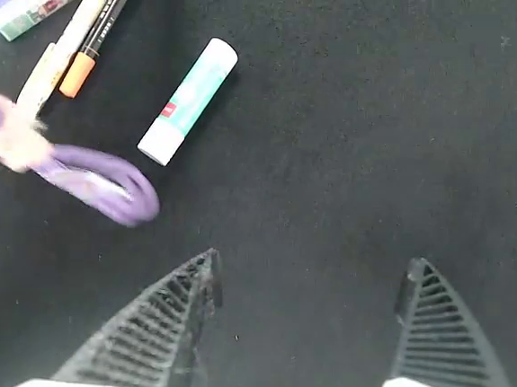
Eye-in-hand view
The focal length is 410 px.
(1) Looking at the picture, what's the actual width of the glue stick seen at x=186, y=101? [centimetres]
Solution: 1.9
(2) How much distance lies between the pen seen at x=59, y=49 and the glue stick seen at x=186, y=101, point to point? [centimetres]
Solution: 8.1
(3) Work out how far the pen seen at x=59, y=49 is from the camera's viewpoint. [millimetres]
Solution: 239
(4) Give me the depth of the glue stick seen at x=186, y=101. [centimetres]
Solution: 23.3
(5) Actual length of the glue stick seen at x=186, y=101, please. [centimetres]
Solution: 8.4
